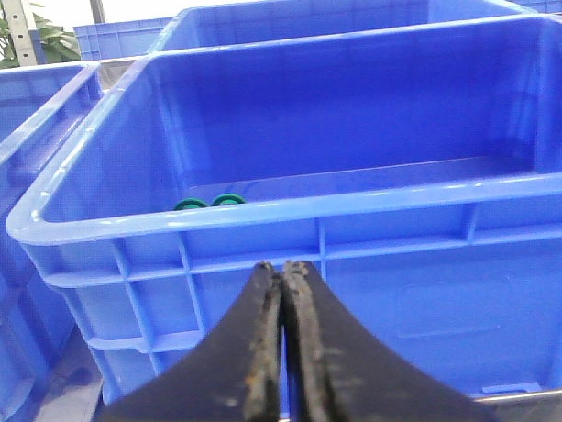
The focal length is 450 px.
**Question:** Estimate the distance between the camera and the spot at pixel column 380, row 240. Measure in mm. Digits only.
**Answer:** 214

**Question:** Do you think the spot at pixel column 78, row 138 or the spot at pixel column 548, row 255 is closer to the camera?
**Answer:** spot at pixel column 548, row 255

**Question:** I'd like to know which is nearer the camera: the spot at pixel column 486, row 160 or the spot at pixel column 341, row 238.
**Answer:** spot at pixel column 341, row 238

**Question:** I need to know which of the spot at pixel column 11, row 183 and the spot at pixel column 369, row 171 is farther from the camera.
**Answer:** spot at pixel column 369, row 171

